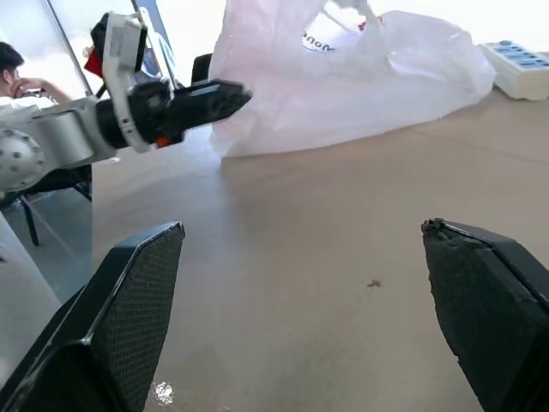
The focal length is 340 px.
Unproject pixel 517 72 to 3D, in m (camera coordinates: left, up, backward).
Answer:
(-0.280, 0.152, -0.383)

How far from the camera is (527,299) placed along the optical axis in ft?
0.20

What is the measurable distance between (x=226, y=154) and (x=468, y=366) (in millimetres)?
394

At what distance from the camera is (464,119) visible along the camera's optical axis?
0.39 m

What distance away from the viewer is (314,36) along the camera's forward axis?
34.8cm

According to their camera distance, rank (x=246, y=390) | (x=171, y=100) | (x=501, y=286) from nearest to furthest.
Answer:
(x=501, y=286), (x=246, y=390), (x=171, y=100)

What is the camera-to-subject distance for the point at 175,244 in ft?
0.32

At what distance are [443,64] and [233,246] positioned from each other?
0.982 feet

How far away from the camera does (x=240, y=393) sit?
0.17 metres

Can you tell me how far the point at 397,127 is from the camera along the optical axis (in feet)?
1.31

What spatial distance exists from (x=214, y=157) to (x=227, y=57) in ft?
0.49

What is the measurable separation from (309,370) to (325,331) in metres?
0.02

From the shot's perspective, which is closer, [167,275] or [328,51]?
[167,275]

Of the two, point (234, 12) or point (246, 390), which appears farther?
point (234, 12)

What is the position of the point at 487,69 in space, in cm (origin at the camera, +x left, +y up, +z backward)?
(-24.6, 15.5, -38.2)

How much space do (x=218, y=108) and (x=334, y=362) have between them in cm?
22.2

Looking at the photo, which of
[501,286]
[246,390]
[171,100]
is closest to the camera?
[501,286]

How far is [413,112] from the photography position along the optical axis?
1.272 feet

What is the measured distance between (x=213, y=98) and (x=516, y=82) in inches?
13.52

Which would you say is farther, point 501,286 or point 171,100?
point 171,100

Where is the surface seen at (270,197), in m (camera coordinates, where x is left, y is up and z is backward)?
(0.000, 0.008, -0.337)

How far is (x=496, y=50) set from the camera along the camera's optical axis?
1.477 feet

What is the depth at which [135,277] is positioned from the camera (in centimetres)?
7.0
